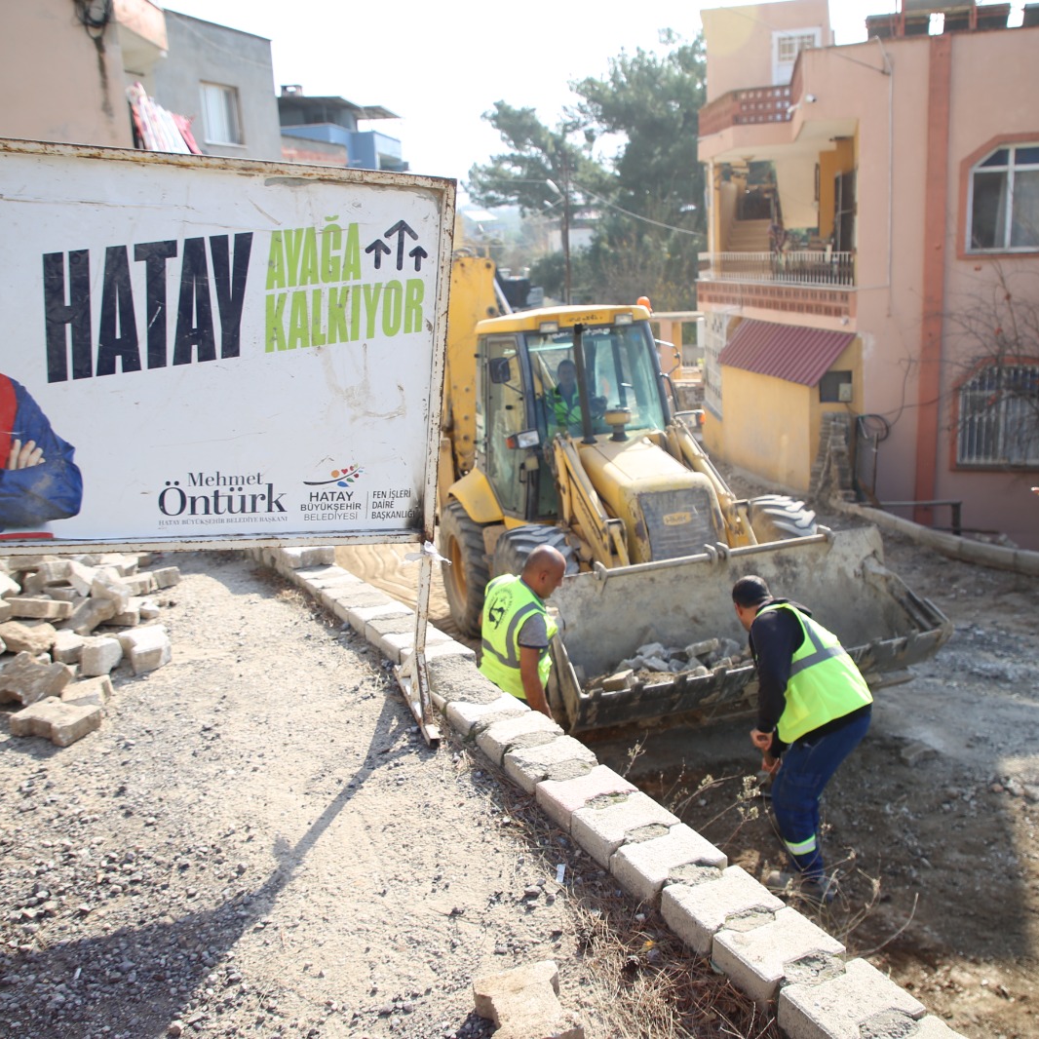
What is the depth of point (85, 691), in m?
5.340
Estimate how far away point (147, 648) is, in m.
5.930
